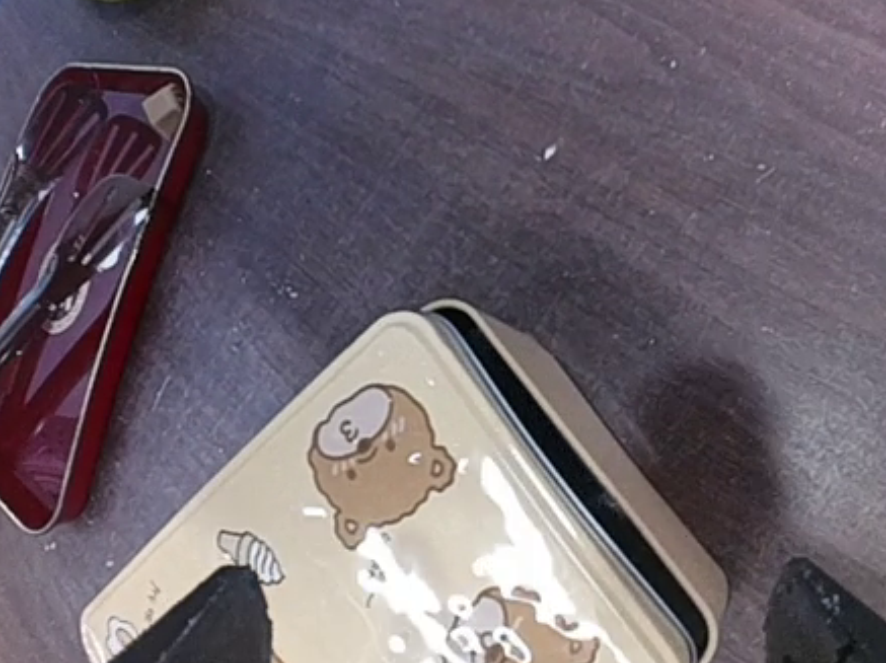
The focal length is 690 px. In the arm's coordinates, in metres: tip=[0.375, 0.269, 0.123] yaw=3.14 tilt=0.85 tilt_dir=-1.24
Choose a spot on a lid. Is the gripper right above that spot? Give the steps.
Lid: pixel (445, 593)
Going straight down, the gripper lands at: (591, 573)
Gap right in the picture ~ -0.036 m
Gap up in the picture ~ -0.006 m
Picture right, in the arm's axes = (cos(yaw), sin(yaw)) = (cos(3.14), sin(3.14)) = (-1.000, 0.002)
Picture up, in the arm's axes = (-sin(yaw), cos(yaw)) = (-0.002, -1.000)
Move = gap right * picture right + gap up * picture up = -0.036 * (-1.000, 0.002) + (-0.006) * (-0.002, -1.000) = (0.036, 0.006) m
Goal = tip + move = (0.375, 0.269) + (0.036, 0.006) = (0.411, 0.275) m
Distance to move = sqrt(0.036**2 + 0.006**2) = 0.036 m
Lined up (within 0.02 m)? 0.036 >= 0.02, so no
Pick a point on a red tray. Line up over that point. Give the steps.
Red tray: pixel (31, 434)
Going straight down, the gripper lands at: (591, 573)
Gap right in the picture ~ -0.311 m
Gap up in the picture ~ 0.033 m
Picture right, in the arm's axes = (cos(yaw), sin(yaw)) = (cos(3.14), sin(3.14)) = (-1.000, 0.002)
Picture up, in the arm's axes = (-sin(yaw), cos(yaw)) = (-0.002, -1.000)
Move = gap right * picture right + gap up * picture up = -0.311 * (-1.000, 0.002) + 0.033 * (-0.002, -1.000) = (0.311, -0.034) m
Goal = tip + move = (0.375, 0.269) + (0.311, -0.034) = (0.686, 0.235) m
Distance to move = sqrt(0.311**2 + (-0.034)**2) = 0.313 m
Lined up already (within 0.02 m)? 0.313 >= 0.02, so no
